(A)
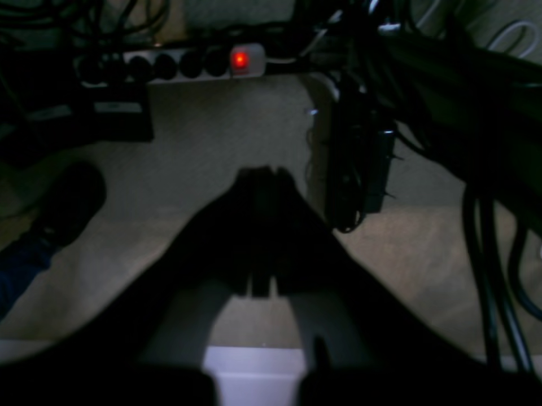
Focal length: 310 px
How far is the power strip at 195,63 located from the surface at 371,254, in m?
0.641
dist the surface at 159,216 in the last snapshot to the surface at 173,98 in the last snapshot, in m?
0.299
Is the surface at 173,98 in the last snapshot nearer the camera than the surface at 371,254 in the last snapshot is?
Yes
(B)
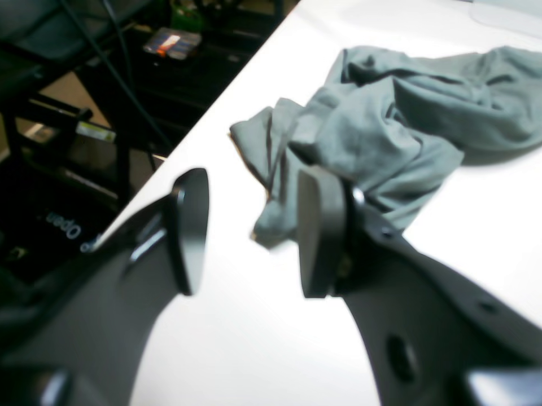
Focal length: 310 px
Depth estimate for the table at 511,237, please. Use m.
0.285
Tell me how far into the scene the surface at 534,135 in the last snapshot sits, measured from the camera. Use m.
0.320
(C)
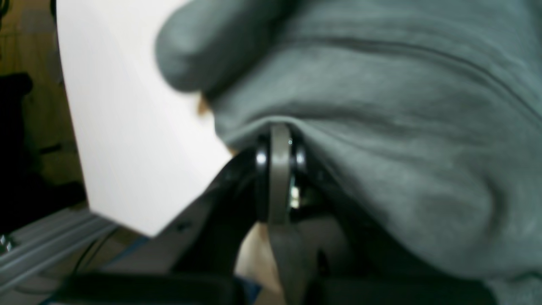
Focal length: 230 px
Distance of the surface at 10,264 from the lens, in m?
0.358
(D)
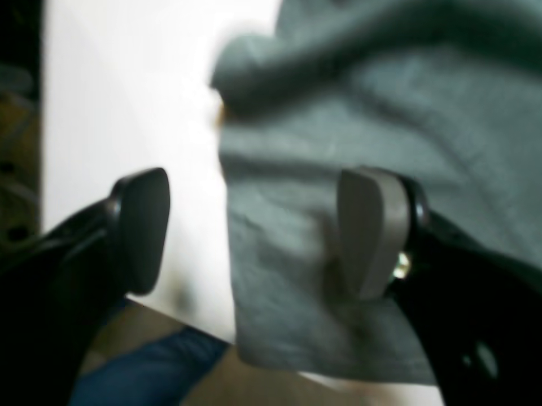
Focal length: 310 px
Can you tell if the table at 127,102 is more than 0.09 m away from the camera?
Yes
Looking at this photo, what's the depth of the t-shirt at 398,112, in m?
0.140
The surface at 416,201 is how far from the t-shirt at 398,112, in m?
0.082
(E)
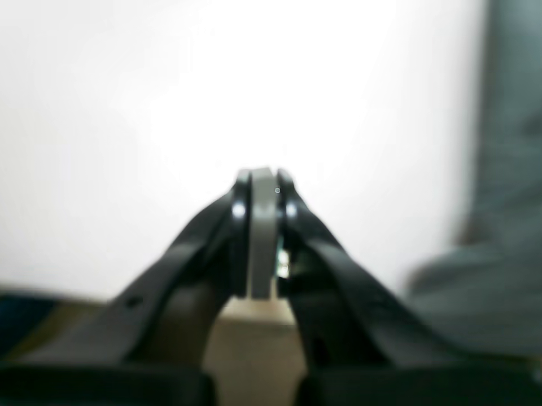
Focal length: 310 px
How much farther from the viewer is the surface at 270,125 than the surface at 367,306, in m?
0.092
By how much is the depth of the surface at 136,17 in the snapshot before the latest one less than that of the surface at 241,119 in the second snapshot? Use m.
0.222
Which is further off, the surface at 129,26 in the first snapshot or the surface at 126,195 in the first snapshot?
surface at 126,195 in the first snapshot
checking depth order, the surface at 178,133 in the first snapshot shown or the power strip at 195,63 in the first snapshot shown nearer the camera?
power strip at 195,63 in the first snapshot shown
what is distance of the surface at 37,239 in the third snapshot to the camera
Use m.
0.398
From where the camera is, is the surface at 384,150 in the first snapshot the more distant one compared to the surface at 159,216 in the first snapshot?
No
